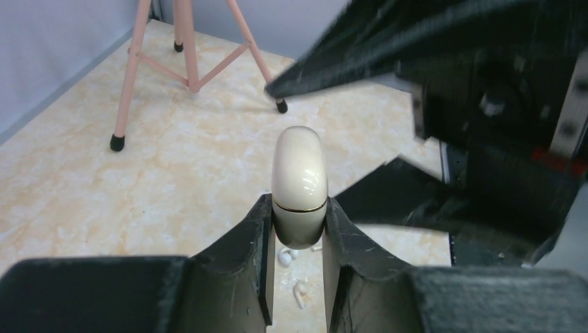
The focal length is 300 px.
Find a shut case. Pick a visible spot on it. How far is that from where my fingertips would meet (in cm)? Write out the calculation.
Where the fingertips would meet: at (298, 205), depth ≈ 14.9 cm
Shut case: at (298, 191), depth ≈ 11.2 cm
Forward = object depth - fingertip depth = 11.2 - 14.9 = -3.7 cm
Right of the fingertips ≈ 0.0 cm
Down from the fingertips ≈ -1.0 cm
Total distance = √(forward² + right² + down²) = √((-3.7)² + 0.0² + (-1.0)²) = 3.8 cm
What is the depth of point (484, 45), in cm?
10.4
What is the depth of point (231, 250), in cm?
8.5
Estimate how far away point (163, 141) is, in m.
0.50
